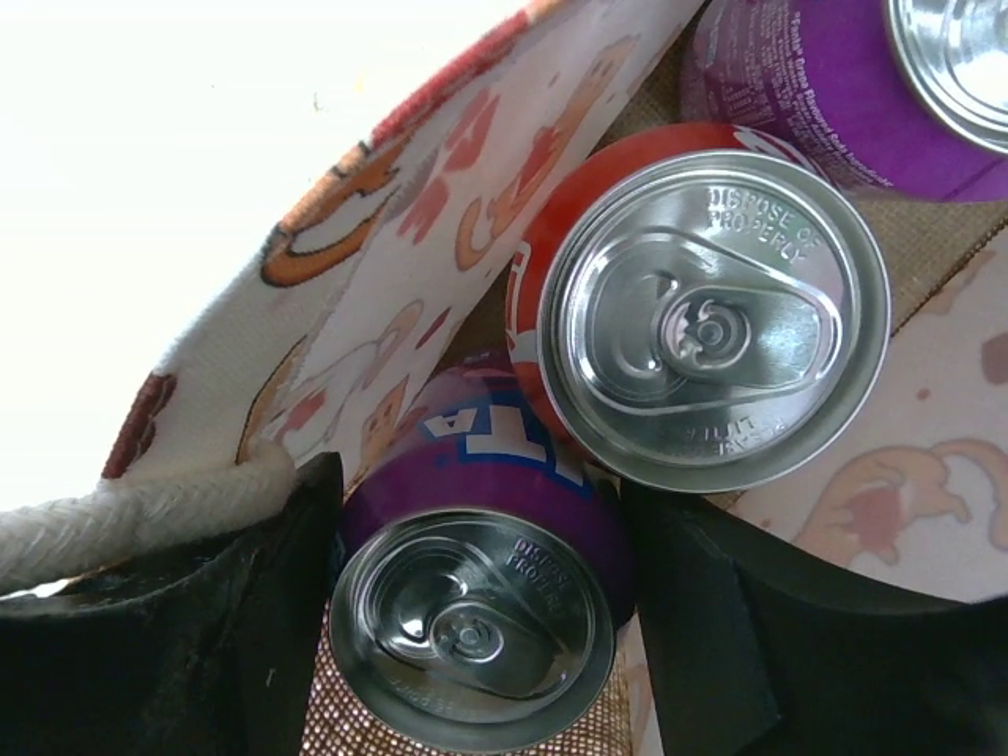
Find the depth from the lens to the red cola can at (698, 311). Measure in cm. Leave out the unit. 9.3
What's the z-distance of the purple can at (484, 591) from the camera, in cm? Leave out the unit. 10.6
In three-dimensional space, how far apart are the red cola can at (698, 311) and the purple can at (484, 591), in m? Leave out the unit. 0.058
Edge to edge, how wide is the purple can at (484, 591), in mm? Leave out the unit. 58
